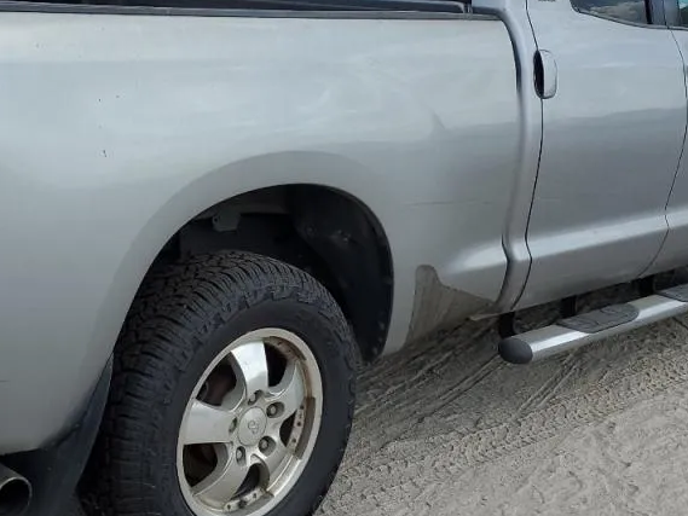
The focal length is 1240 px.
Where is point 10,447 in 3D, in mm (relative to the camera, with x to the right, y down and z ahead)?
(-726, 414, 2682)

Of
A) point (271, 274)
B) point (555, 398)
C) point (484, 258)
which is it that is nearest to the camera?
point (271, 274)

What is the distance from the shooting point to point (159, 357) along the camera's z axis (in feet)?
9.52

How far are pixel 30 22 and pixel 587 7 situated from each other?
218cm

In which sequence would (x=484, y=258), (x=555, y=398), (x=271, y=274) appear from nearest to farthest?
(x=271, y=274) → (x=484, y=258) → (x=555, y=398)

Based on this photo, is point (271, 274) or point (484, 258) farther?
point (484, 258)

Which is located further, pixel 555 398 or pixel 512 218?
pixel 555 398

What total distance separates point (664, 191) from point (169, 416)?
2258 millimetres

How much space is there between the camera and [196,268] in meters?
3.08

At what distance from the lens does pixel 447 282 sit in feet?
12.2

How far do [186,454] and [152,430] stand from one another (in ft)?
1.19

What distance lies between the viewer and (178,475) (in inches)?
119

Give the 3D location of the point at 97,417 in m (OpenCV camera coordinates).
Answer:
(-0.56, 0.36, 2.82)

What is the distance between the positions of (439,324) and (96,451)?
128 cm

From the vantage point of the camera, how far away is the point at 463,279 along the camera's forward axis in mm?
3776

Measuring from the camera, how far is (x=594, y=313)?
4.46m

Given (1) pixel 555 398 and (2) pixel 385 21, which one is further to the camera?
(1) pixel 555 398

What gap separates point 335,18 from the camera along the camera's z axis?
3.24 m

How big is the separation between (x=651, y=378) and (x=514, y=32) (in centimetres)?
182

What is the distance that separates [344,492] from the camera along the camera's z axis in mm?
3843

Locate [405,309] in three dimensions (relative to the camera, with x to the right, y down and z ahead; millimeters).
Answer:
(176, 149, 3637)

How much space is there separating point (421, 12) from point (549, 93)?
1.54ft

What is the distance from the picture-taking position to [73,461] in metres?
2.82
